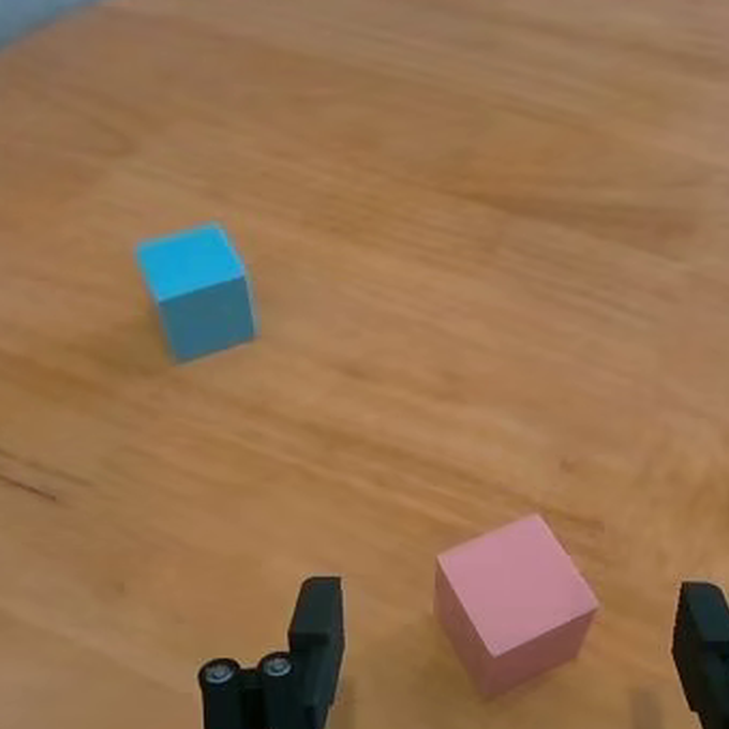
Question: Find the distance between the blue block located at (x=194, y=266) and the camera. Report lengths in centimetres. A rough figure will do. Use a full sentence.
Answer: The estimated depth of the blue block located at (x=194, y=266) from the camera is 28 cm.

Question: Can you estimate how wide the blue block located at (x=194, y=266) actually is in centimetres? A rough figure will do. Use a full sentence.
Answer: The blue block located at (x=194, y=266) measures 3 cm across.

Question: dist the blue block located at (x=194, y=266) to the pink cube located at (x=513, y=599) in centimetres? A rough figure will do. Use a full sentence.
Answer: The pink cube located at (x=513, y=599) lies at a distance from the blue block located at (x=194, y=266) of about 15 cm.

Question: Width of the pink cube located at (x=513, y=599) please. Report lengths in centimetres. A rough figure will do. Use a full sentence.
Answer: The real width of the pink cube located at (x=513, y=599) is roughly 4 cm.

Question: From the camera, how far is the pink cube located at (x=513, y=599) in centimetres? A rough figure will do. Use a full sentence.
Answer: The range from the camera to the pink cube located at (x=513, y=599) is 21 cm.

